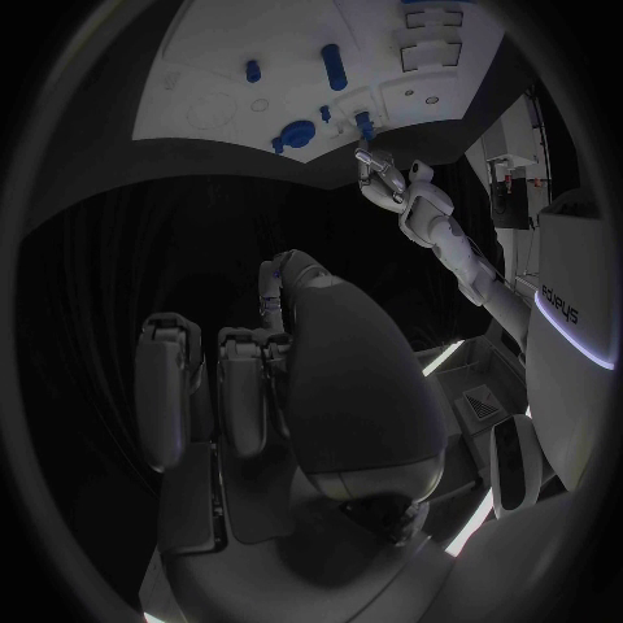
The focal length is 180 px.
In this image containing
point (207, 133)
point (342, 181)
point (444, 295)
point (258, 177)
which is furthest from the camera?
point (444, 295)

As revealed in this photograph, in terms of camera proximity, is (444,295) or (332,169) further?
(444,295)

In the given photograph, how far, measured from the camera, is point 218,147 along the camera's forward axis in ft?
0.711

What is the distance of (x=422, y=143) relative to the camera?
1.075ft

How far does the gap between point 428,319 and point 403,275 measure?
427 millimetres

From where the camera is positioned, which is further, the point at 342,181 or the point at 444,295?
the point at 444,295

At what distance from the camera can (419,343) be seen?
1.333 meters

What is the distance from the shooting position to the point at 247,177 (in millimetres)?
380

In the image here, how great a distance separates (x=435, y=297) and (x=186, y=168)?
1.538m

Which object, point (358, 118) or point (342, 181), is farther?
point (342, 181)

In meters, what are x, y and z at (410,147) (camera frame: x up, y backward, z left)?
(0.369, -0.359, -0.293)

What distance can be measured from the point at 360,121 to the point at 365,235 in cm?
89.7

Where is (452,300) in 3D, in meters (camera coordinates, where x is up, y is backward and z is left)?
(0.060, -1.125, -1.177)

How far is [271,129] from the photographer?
0.222 meters

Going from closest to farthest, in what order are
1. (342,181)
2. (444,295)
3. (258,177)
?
(258,177), (342,181), (444,295)

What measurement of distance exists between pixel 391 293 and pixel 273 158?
1.118m

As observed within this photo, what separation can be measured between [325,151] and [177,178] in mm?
326

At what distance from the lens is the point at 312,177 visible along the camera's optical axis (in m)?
0.539

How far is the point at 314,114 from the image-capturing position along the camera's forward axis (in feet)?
0.686

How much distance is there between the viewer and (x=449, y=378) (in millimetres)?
2261

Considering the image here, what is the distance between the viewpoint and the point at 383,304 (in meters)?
1.222

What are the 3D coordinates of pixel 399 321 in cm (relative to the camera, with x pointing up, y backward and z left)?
(-7.3, -126.2, -72.4)

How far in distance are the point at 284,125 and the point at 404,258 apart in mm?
1115
